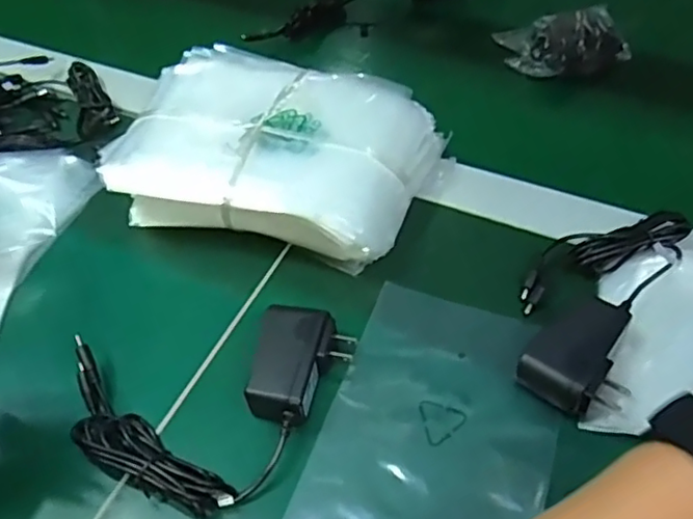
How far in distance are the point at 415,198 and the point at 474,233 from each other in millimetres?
54

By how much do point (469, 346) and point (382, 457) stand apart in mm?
95

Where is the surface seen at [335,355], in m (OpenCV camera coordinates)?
(-0.007, 0.061, 0.410)

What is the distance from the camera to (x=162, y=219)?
0.476m

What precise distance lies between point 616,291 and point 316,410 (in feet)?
0.699

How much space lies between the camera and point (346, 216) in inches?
17.22

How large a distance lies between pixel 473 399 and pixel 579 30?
0.415 m

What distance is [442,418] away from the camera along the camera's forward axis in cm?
39.2

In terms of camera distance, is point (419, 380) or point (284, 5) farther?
point (284, 5)

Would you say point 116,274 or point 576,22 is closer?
point 116,274

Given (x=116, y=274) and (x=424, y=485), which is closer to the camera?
(x=424, y=485)

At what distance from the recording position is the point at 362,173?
456mm

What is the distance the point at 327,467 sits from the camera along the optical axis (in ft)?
1.232

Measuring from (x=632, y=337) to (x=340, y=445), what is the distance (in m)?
0.196

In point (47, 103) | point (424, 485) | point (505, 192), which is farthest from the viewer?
point (47, 103)

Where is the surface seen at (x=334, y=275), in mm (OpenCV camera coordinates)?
(-9, 12, 468)

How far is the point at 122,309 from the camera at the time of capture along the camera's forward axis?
0.474 m

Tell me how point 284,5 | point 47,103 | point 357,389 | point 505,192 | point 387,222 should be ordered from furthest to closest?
point 284,5
point 47,103
point 505,192
point 387,222
point 357,389

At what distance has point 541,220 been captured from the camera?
49.5cm

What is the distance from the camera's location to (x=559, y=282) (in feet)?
1.450

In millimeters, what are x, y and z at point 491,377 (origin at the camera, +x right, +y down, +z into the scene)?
(91, 74, 404)

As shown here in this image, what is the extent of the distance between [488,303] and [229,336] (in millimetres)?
218

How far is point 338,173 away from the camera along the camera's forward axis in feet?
1.500
